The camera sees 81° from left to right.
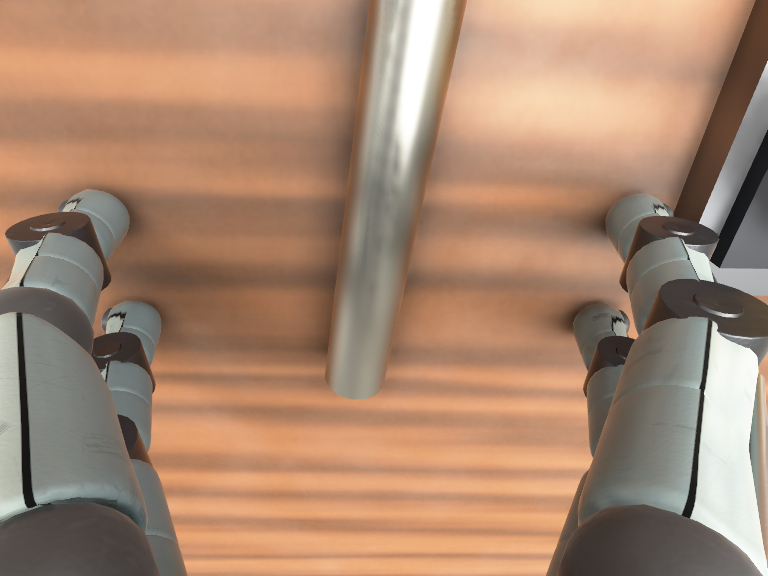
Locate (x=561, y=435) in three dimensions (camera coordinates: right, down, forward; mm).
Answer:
(72, 60, 181)

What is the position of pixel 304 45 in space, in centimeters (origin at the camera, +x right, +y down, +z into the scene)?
(-1.9, -5.7, 10.6)

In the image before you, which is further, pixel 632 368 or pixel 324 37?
pixel 324 37

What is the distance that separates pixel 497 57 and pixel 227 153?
7.3 cm

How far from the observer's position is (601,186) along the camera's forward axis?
0.410ft

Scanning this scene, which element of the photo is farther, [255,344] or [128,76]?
[255,344]

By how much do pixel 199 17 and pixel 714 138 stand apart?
0.425 ft

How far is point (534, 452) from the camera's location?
0.613ft

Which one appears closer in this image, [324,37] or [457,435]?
[324,37]

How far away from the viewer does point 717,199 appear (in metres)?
0.116

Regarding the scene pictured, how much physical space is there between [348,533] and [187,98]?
201 millimetres

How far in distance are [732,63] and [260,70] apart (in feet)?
0.376

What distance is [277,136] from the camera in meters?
0.117

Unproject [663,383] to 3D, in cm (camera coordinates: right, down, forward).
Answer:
(3.8, 1.3, 6.0)

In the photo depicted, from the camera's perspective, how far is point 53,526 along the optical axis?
0.136 ft

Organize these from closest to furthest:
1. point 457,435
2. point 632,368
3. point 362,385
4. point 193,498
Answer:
point 632,368, point 362,385, point 457,435, point 193,498

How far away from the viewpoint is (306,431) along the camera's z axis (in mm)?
178

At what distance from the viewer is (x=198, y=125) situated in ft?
0.377

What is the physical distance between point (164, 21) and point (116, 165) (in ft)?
0.130

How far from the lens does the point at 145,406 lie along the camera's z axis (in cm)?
11.0

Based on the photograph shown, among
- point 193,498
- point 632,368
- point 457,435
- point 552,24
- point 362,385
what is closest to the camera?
point 632,368

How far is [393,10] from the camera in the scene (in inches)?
3.40

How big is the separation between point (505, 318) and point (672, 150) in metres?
0.067
